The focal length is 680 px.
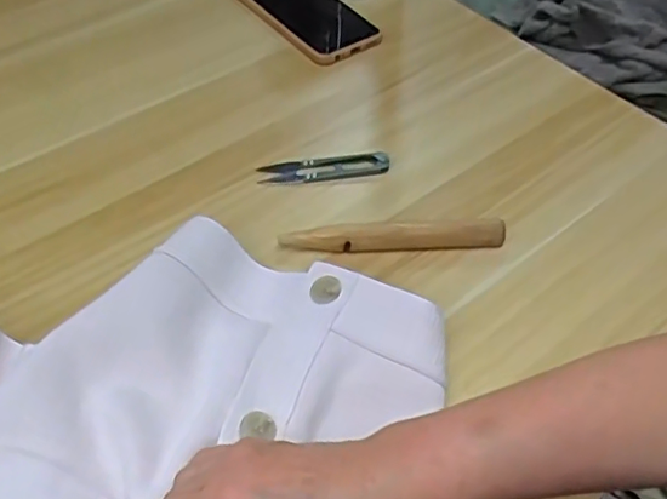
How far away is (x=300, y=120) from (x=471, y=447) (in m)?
0.344

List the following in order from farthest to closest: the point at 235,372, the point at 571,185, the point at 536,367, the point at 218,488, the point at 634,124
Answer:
the point at 634,124 → the point at 571,185 → the point at 536,367 → the point at 235,372 → the point at 218,488

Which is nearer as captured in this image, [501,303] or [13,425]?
[13,425]

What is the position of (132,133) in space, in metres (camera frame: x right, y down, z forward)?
(-0.157, -0.091, 0.534)

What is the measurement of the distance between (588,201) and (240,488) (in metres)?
0.364

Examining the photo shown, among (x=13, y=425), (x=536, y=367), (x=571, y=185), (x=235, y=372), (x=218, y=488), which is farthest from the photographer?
(x=571, y=185)

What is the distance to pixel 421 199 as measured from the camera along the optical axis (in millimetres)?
516

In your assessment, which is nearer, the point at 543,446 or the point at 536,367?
the point at 543,446

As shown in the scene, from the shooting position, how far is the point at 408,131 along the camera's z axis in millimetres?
577

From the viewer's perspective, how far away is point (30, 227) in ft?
1.591

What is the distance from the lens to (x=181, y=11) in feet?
2.151

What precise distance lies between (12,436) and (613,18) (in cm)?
179.2

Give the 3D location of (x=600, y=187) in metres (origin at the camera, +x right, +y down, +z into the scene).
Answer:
(0.211, -0.049, 0.538)

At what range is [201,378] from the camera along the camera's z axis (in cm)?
39.7

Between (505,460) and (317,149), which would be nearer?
(505,460)

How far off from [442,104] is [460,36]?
0.096m

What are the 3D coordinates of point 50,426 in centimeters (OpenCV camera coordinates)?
(-14.6, 9.2, 35.1)

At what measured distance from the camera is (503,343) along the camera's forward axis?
447 millimetres

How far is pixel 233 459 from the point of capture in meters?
0.305

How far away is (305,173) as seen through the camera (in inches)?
20.89

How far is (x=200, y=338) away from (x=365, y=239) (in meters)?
0.137

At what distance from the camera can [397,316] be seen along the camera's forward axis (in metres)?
0.419

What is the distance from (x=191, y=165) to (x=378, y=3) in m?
0.268
